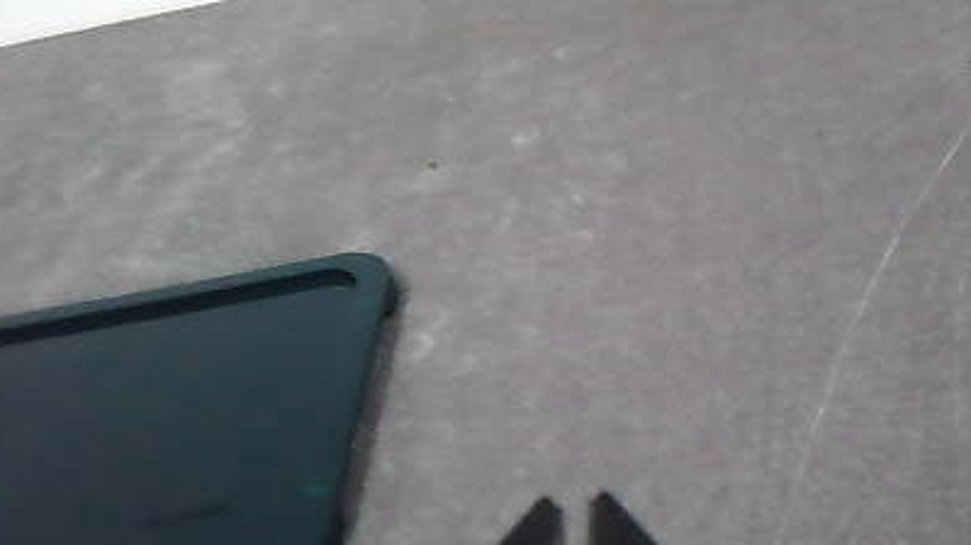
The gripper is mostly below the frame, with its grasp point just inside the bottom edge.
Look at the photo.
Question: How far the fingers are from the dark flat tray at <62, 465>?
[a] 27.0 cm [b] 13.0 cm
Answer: [a]

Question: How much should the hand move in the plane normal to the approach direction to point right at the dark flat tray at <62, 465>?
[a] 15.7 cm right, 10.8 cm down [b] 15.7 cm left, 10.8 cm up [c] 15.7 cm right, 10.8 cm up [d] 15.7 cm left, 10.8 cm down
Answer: [d]

